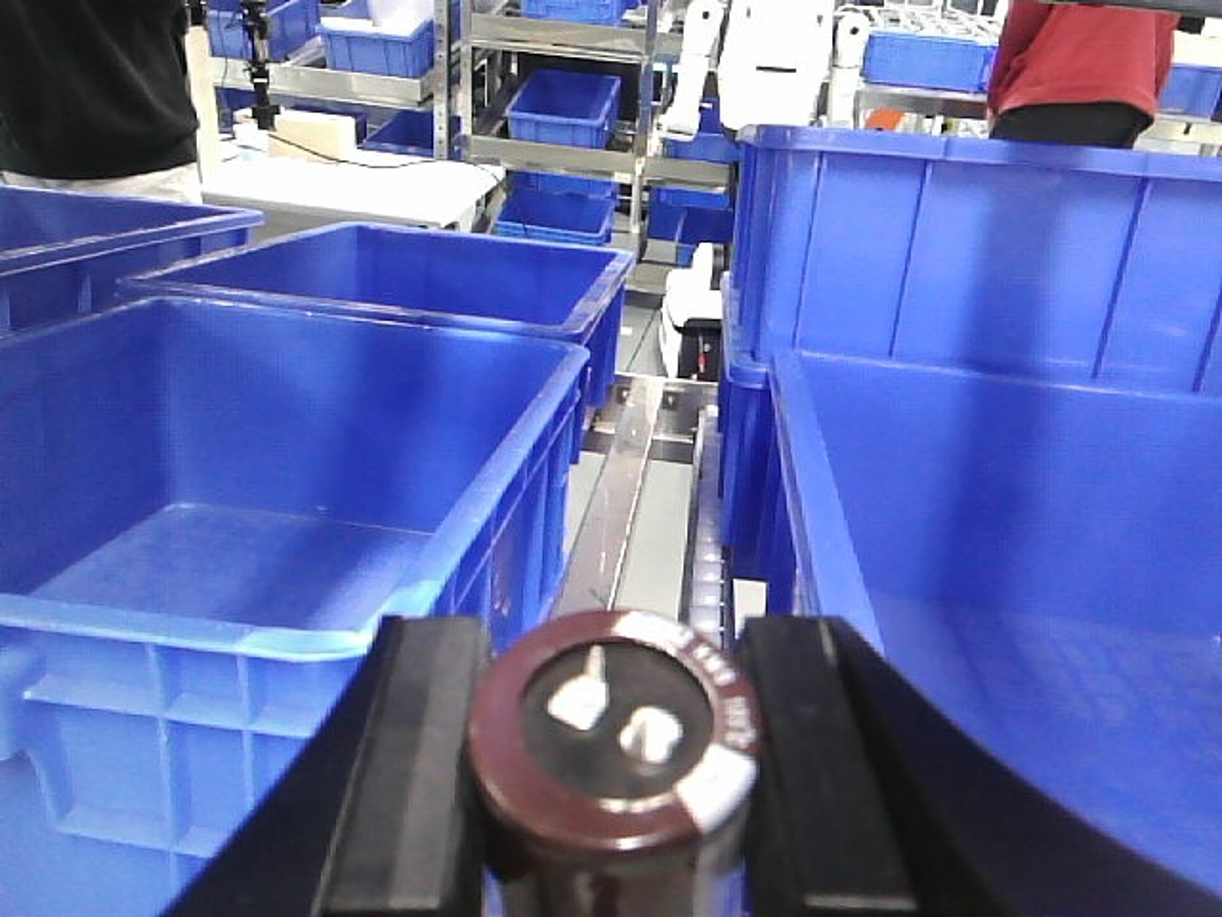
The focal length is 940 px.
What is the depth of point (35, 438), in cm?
55.8
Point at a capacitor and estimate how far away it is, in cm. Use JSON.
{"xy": [613, 734], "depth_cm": 8.8}
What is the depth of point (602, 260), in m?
1.034
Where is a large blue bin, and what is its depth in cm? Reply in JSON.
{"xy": [1016, 533], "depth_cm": 62.5}
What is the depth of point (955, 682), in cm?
56.8
